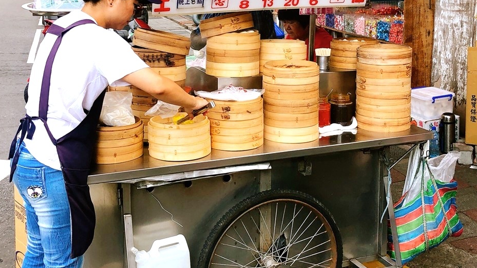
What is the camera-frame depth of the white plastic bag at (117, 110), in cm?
296.5
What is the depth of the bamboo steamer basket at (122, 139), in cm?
284.2
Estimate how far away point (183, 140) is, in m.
2.885
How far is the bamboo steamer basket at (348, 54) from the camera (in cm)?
385.9
